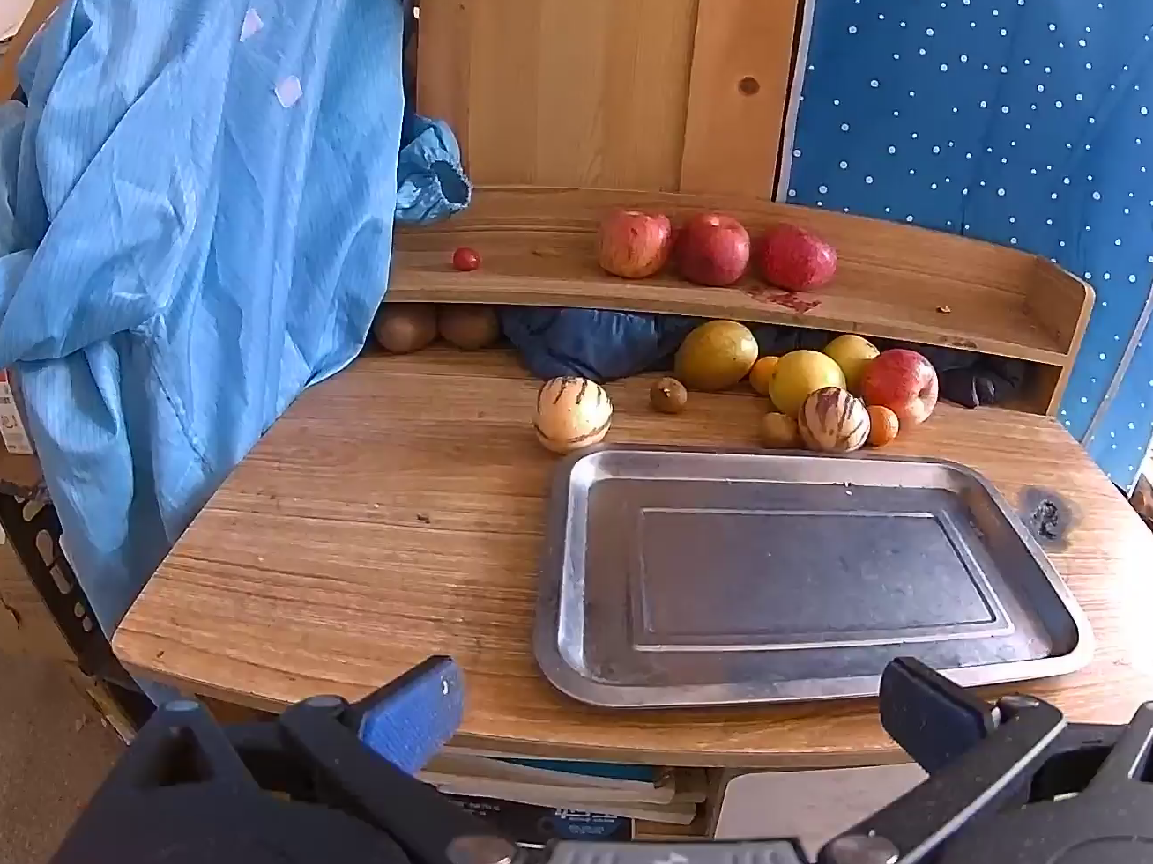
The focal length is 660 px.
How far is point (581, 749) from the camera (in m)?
0.268
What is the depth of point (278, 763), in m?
0.079
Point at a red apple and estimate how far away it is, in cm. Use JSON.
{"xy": [712, 245], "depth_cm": 52.1}
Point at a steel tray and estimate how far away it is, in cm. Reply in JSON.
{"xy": [698, 579], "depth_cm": 35.7}
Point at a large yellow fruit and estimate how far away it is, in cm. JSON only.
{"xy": [717, 352], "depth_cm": 50.6}
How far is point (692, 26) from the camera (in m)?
0.473
